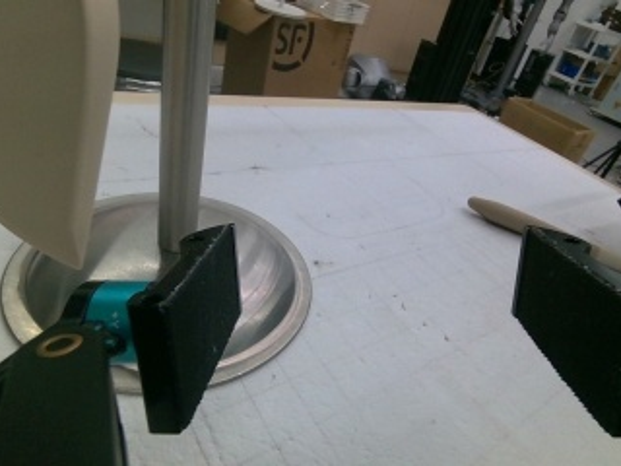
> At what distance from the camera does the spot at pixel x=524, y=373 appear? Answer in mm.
229 mm
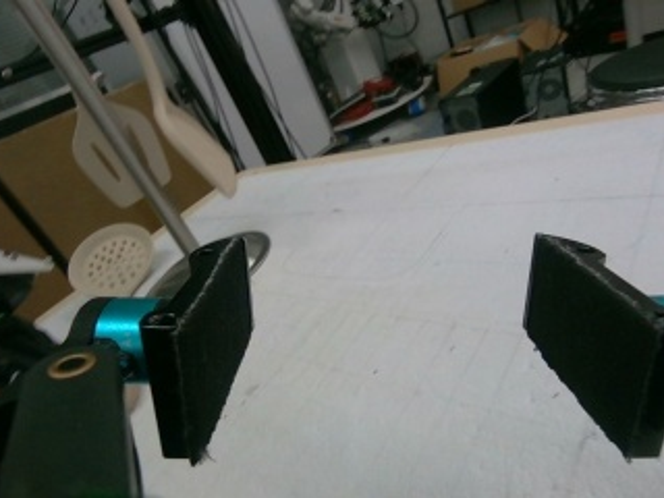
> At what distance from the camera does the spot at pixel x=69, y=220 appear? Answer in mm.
1883 mm
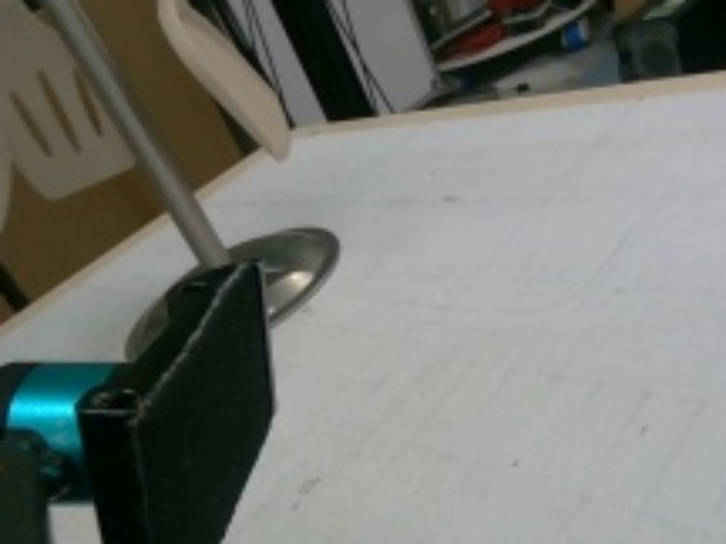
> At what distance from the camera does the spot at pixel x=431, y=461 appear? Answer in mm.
265 mm
